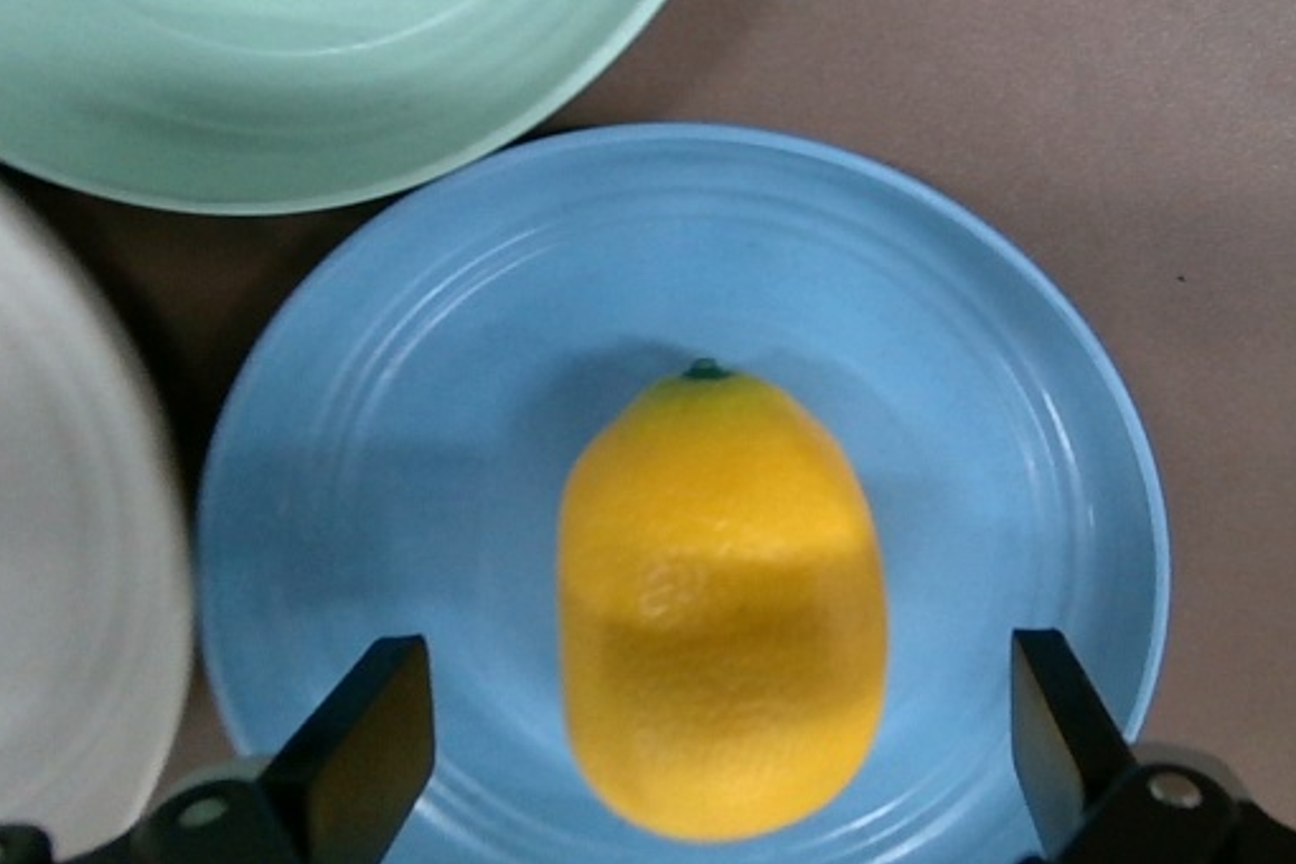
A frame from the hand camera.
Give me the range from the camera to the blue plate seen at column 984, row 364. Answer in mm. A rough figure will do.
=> 204 millimetres
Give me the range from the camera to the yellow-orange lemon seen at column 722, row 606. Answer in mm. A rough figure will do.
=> 161 millimetres
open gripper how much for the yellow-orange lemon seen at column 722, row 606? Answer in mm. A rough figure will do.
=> 57 millimetres
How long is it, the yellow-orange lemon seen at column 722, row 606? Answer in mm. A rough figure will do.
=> 80 millimetres
